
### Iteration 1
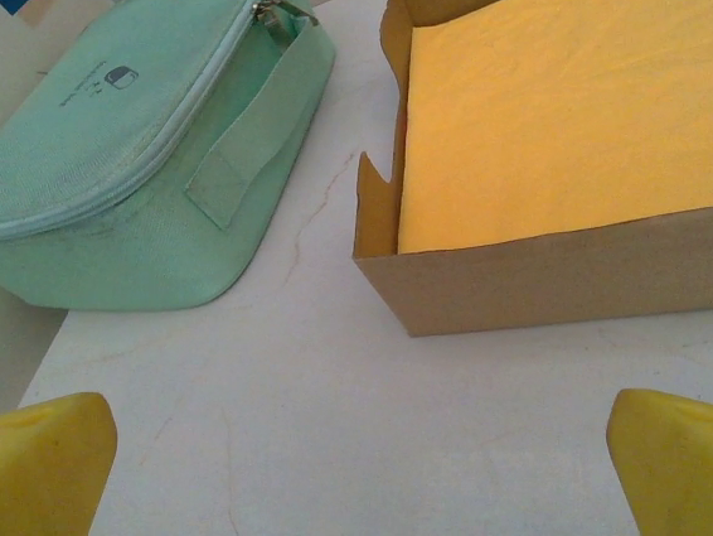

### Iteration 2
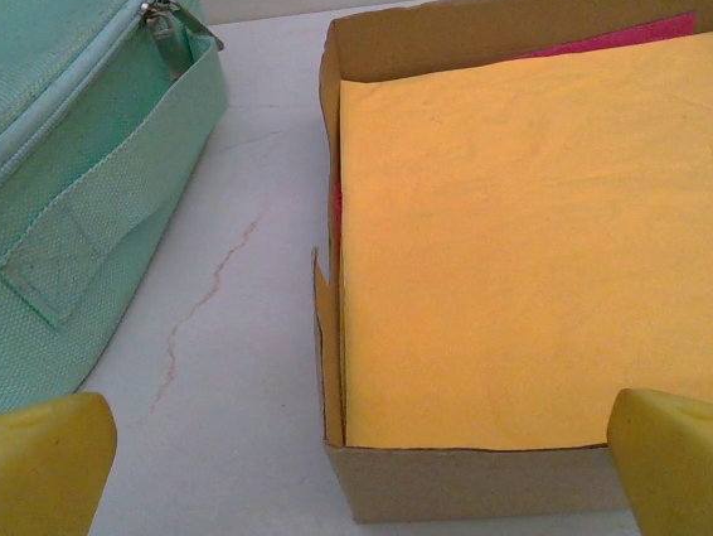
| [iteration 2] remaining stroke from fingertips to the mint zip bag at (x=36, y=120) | 8.4 cm |
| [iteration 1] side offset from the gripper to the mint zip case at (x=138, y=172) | 9.9 cm left |
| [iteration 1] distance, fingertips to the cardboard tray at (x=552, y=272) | 9.2 cm |
